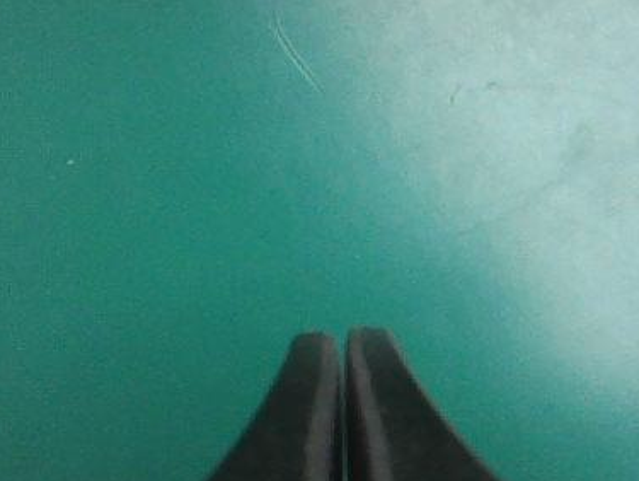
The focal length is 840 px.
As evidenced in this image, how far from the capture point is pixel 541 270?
18.2 centimetres

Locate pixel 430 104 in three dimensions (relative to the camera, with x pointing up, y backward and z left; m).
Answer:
(0.030, -0.187, -0.025)

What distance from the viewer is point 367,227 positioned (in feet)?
0.62

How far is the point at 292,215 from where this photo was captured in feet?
0.63

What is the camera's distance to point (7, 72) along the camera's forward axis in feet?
0.67

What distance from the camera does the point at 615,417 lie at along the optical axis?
17.9 centimetres

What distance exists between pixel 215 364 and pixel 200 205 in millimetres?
36

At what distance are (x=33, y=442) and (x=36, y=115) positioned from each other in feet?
0.25

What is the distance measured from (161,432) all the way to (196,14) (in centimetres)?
9.7

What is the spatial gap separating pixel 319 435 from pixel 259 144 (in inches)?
4.41

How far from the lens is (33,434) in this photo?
200 mm

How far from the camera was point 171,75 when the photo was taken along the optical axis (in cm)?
19.7

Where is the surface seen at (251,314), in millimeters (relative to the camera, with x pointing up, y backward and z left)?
(-17, -192, 15)

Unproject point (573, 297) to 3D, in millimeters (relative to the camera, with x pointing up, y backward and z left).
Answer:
(-12, -181, -54)

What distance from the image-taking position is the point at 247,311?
0.632 feet

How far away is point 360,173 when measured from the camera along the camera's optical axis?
7.45 inches

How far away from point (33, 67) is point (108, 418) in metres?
0.09

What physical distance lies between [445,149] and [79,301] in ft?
0.30
